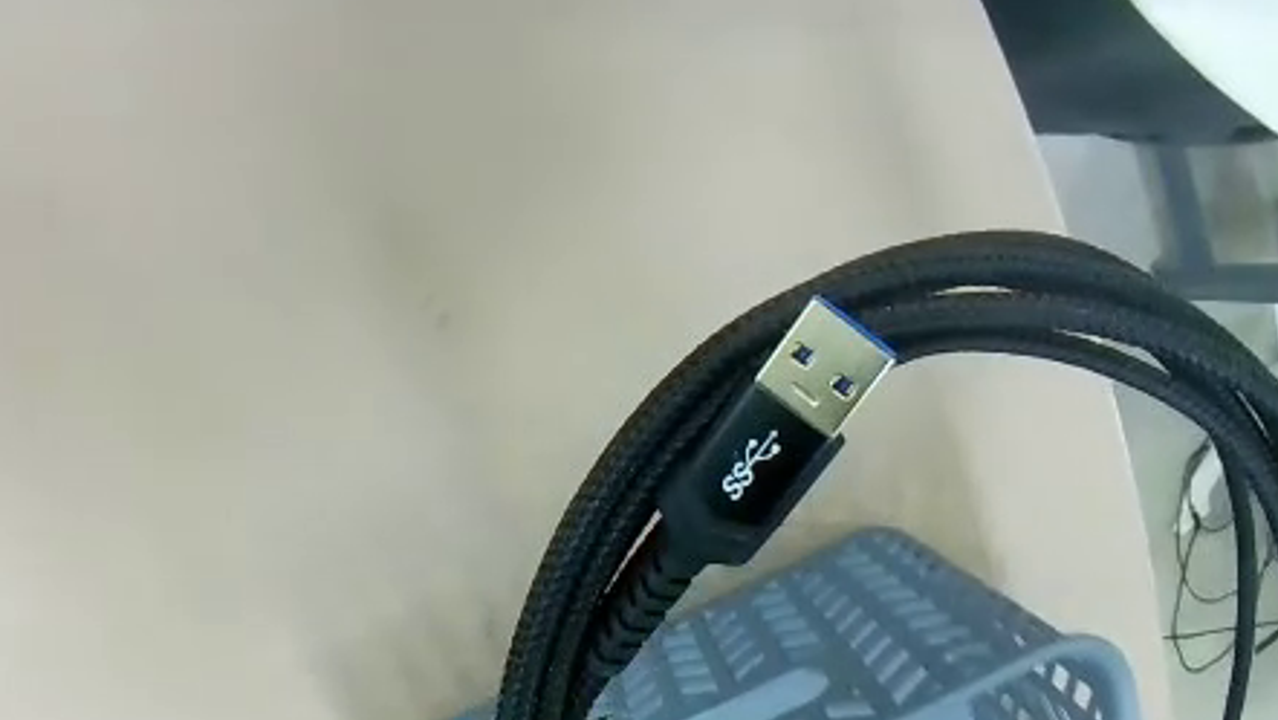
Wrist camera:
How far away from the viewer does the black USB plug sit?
11.4 cm.
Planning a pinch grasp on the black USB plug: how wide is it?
1.3 cm.
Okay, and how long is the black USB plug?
3.3 cm.
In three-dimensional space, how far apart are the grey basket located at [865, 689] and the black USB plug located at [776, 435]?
16.0 cm.
